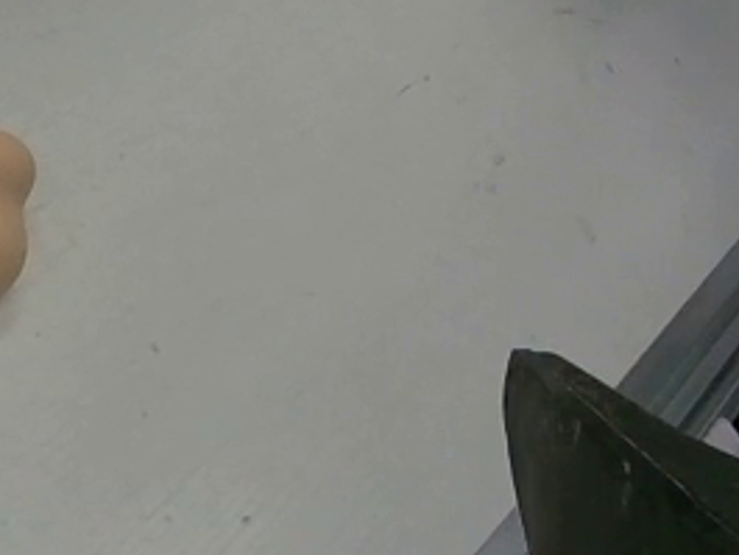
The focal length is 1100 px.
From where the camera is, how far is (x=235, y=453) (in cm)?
37.7

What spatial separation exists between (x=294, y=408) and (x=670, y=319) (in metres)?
0.20

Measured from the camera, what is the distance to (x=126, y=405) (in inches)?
14.21

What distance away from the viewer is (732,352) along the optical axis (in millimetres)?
524

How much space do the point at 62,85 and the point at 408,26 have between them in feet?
0.55

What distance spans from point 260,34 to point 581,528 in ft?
1.15

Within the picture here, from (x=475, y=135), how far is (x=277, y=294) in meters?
0.13

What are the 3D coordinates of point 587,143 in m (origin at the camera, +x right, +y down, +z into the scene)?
(0.100, -0.063, 0.525)

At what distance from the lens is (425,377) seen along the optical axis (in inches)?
16.95

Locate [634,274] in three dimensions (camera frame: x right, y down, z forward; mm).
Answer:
(118, -2, 512)

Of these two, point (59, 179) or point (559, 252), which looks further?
point (559, 252)

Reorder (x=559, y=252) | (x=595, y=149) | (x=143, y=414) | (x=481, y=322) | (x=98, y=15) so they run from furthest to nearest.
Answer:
(x=595, y=149) > (x=559, y=252) > (x=481, y=322) > (x=98, y=15) > (x=143, y=414)

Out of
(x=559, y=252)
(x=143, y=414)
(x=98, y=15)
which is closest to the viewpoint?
(x=143, y=414)

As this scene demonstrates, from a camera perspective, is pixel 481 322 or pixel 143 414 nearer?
pixel 143 414

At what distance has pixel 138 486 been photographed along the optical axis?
354 mm

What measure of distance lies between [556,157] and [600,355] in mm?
92

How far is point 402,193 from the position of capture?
455 mm

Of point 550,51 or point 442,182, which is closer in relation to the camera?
point 442,182

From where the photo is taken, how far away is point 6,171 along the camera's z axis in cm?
32.8

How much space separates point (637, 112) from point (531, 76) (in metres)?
0.07

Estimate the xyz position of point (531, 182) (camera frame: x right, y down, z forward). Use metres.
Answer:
(0.070, -0.042, 0.497)

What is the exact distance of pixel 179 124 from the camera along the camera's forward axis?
0.41 metres

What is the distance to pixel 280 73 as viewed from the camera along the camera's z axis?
0.44 metres
